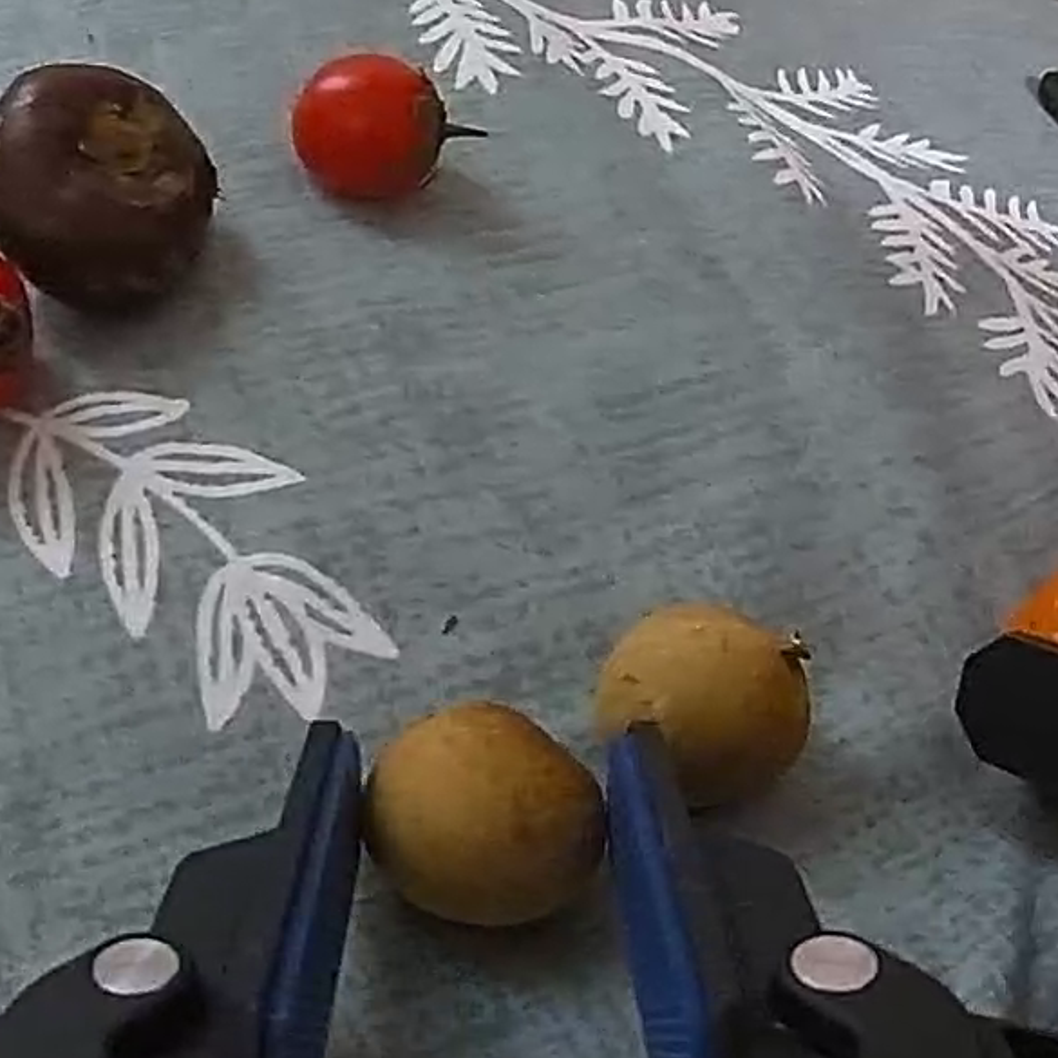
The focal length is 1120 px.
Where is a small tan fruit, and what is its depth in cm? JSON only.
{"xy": [481, 816], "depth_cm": 11.4}
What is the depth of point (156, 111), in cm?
17.7
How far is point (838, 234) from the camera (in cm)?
22.5
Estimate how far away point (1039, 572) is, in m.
0.178
